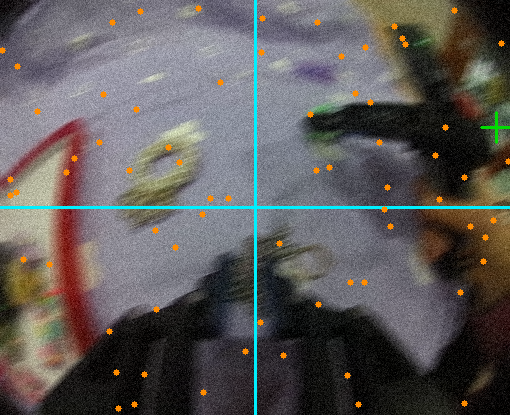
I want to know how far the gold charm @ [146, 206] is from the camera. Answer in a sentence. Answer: The depth is 133mm.
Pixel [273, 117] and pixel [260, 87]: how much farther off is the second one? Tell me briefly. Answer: Approximately 33mm.
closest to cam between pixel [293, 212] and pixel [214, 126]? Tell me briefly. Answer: Pixel [293, 212], by the look of it.
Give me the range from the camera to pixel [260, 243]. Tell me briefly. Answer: Roughly 127mm from the viewpoint.
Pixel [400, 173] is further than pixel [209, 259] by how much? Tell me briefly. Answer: By about 55mm.
